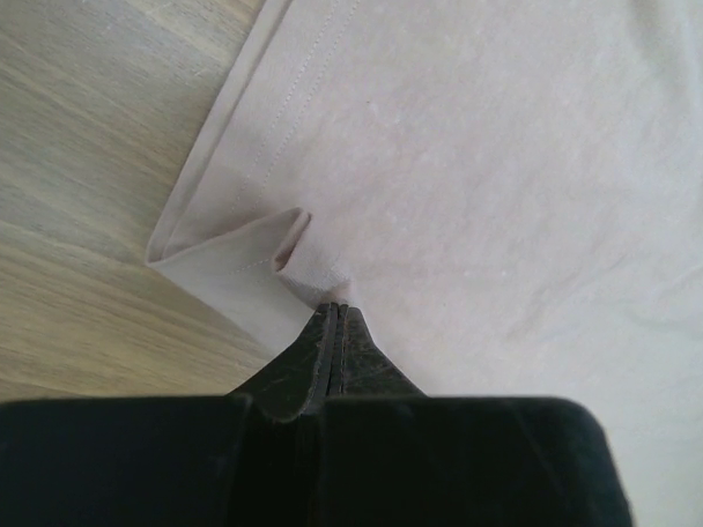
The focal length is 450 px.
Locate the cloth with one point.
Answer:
[482,155]

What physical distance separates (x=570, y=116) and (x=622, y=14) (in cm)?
4.9

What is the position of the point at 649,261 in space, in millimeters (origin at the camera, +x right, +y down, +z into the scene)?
(170, -1, 253)

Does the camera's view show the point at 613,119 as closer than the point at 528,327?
Yes

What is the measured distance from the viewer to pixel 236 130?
0.171 m

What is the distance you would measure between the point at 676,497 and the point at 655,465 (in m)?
0.050

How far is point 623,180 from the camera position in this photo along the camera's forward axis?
23.1 cm

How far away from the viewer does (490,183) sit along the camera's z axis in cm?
20.9

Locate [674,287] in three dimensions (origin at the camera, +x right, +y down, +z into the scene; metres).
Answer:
(0.194, 0.014, 0.266)

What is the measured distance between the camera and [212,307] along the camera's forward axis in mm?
190

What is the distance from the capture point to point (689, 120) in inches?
9.10

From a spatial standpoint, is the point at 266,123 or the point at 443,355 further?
the point at 443,355

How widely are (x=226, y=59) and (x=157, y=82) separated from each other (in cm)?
2.5

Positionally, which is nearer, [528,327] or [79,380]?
[79,380]

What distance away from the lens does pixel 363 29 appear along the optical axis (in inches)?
6.82

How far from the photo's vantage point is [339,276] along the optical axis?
20.1 centimetres

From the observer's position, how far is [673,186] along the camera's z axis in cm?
24.1

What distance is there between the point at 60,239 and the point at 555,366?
25.2 centimetres
